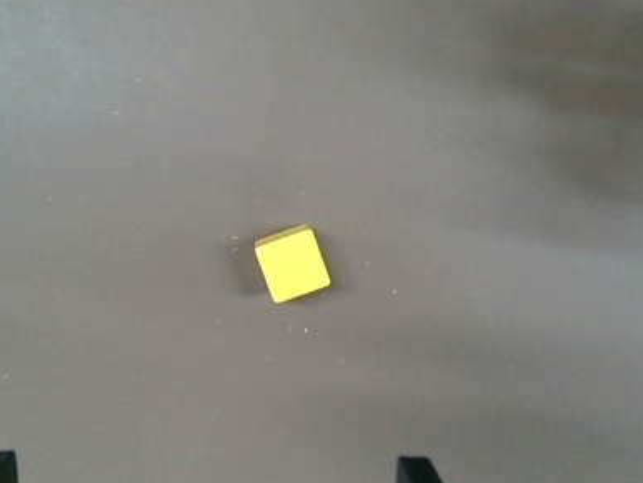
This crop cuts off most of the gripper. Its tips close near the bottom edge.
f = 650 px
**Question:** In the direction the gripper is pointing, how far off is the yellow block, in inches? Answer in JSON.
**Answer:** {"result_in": 14.3}

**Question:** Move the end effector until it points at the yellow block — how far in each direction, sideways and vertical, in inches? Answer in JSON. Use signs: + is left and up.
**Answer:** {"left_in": -1.7, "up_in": 0.1}

